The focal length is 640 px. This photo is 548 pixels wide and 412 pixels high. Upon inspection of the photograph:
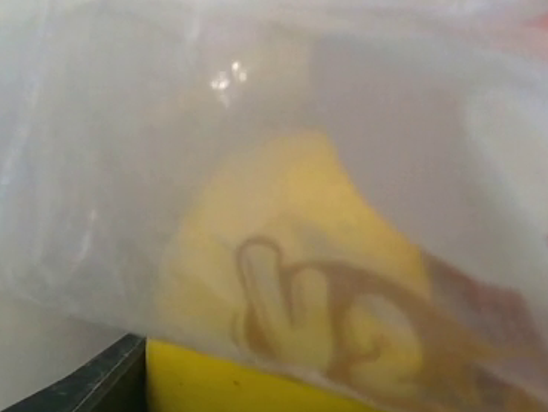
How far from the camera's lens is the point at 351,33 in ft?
0.535

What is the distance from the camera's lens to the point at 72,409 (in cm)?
9.2

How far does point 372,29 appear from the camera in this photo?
16.4cm

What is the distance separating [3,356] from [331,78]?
10.0cm

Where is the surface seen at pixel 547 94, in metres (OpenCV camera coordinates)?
(0.077, -0.031, 0.175)

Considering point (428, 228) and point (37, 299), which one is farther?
point (428, 228)

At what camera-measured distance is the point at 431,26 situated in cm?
16.8

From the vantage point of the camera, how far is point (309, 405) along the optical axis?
9.8cm

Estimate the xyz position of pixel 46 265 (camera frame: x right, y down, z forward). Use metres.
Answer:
(-0.050, 0.013, 0.146)

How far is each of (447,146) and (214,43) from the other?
67mm

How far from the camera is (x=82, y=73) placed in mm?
145

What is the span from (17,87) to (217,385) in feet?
0.266

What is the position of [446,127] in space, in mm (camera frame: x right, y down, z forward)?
(47, -21, 171)

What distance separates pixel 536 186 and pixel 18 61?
0.136 meters

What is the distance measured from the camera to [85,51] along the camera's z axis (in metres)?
0.145

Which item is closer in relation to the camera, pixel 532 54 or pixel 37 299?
pixel 37 299

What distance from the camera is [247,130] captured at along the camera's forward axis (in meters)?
0.155

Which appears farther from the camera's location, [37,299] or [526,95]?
[526,95]

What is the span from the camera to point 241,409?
0.100m

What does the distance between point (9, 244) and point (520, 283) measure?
0.434ft

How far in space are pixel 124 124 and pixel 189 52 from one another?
0.074 feet
